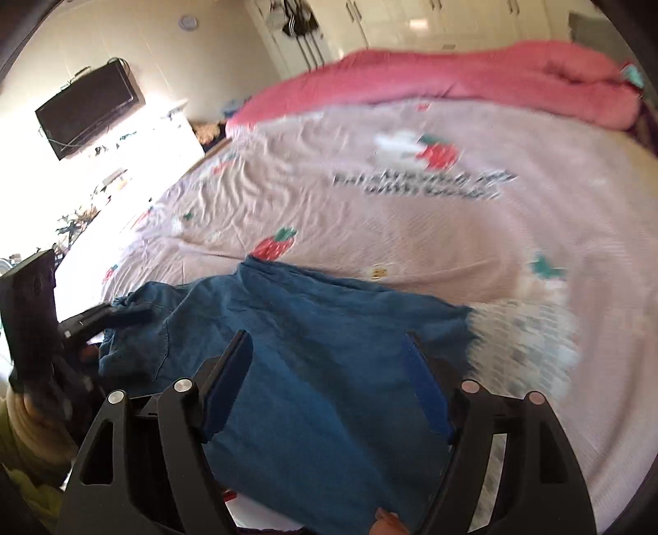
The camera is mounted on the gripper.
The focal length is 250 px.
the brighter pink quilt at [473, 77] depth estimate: 16.1 inches.
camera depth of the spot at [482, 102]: 16.1 inches.
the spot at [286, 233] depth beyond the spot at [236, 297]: 3.1 inches.
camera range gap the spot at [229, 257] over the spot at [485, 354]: 8.4 inches.
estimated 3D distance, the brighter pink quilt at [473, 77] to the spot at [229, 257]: 27.2 inches.
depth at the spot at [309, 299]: 8.6 inches.
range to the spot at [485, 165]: 10.7 inches.
